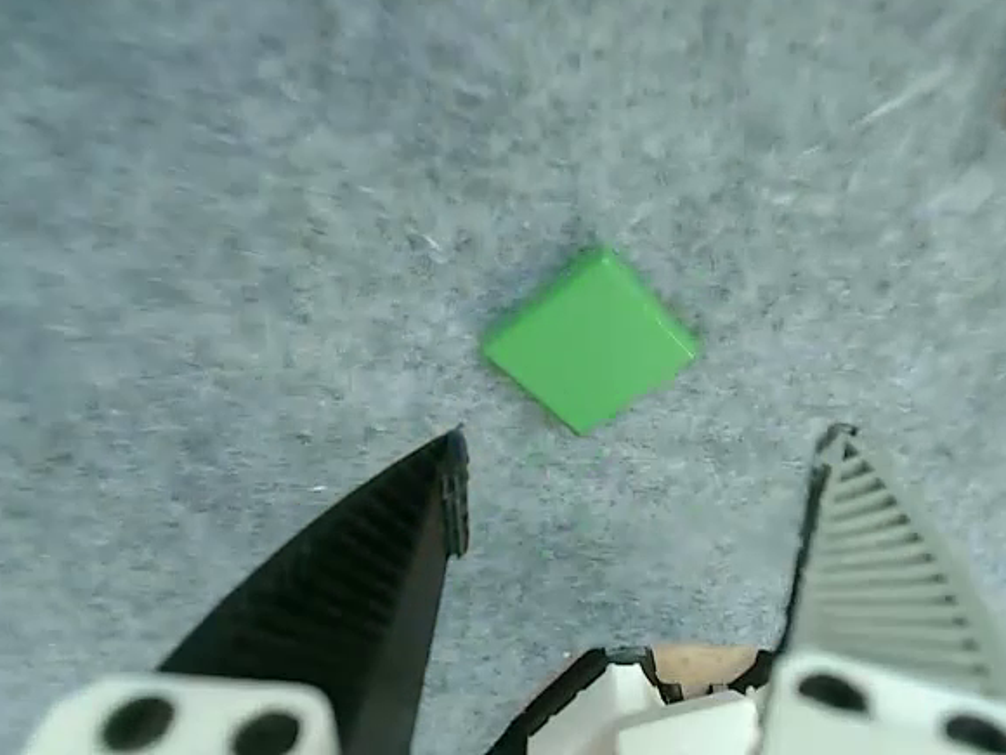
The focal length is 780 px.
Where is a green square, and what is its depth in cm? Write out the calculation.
Location: (595, 342)
Endpoints: (536, 396), (650, 291)
Span in pixels = √((650 - 536)² + (396 - 291)²) = 155 px
Actual span ≈ 3.5 cm
Distance from the camera = focal length × actual span / span in pixels = 780 × 3.5 / 155 = 17.6 cm
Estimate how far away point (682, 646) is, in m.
0.241
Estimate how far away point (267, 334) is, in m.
0.179
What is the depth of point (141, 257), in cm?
16.8
